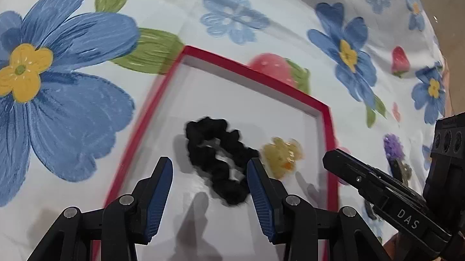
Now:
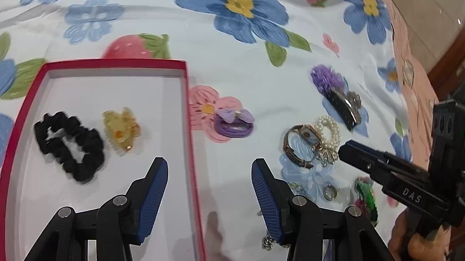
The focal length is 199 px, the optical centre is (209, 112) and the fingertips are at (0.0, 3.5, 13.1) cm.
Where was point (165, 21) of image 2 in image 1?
[302, 52]
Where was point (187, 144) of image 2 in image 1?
[329, 192]
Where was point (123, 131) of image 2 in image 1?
[291, 163]
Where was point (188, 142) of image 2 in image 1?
[331, 190]
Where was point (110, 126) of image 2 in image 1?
[280, 154]
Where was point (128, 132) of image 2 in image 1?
[294, 165]
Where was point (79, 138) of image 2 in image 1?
[241, 158]
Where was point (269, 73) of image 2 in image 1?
[364, 132]
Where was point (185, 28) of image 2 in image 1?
[318, 68]
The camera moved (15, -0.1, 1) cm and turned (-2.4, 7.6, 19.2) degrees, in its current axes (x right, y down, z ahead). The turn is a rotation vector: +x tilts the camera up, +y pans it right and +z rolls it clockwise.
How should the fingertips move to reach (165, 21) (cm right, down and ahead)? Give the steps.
In image 1: (302, 52)
Lens distortion: too large to triangulate
Depth by eye ≈ 30.4 cm
Right of the camera ≈ -7.4 cm
Down from the camera ≈ -15.3 cm
Offset = (right, down, depth) - fingertips = (-7.4, -15.3, 30.4) - (0.0, 3.5, 13.1) = (-7.4, -18.8, 17.3) cm
If I closed now, would that point be between the fingertips? no
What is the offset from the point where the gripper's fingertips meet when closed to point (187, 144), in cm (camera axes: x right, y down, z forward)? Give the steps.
In image 1: (329, 192)
Lens distortion: too large to triangulate
Depth by eye ≈ 20.8 cm
Right of the camera = (x - centre x) · depth / focal length = (187 - 209) · 20.8 / 199 = -2.3 cm
Down from the camera = (y - centre y) · depth / focal length = (144 - 112) · 20.8 / 199 = 3.3 cm
Offset = (right, down, depth) - fingertips = (-2.3, 3.3, 20.8) - (0.0, 3.5, 13.1) = (-2.3, -0.2, 7.7) cm
If I closed now, would that point be between the fingertips? no
